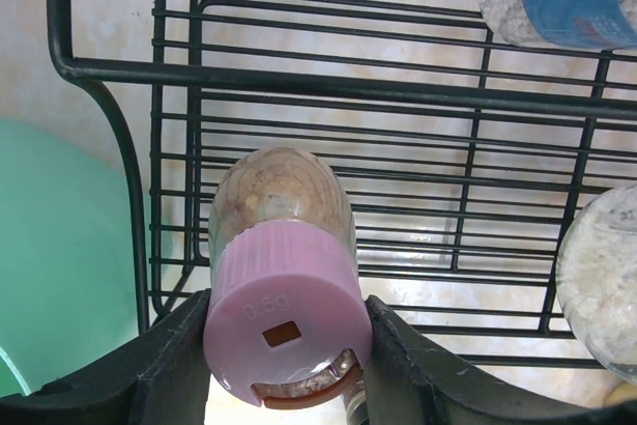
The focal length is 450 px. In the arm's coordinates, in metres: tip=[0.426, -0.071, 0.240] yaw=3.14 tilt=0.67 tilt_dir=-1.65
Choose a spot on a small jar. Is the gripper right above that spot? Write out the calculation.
Small jar: at (289, 332)
Where the gripper would land: (285, 306)
Gap right in the picture ≈ -0.001 m
Gap up in the picture ≈ 0.002 m
Picture right, in the arm's axes = (cos(yaw), sin(yaw)) = (cos(3.14), sin(3.14)) = (-1.000, 0.002)
Picture up, in the arm's axes = (-sin(yaw), cos(yaw)) = (-0.002, -1.000)
Move = gap right × picture right + gap up × picture up = -0.001 × (-1.000, 0.002) + 0.002 × (-0.002, -1.000) = (0.001, -0.002) m
Goal = tip + move = (0.426, -0.071) + (0.001, -0.002) = (0.427, -0.073) m
Length of the move = √(0.001² + (-0.002)²) = 0.002 m
Lined up (within 0.02 m)? 0.002 < 0.02, so yes
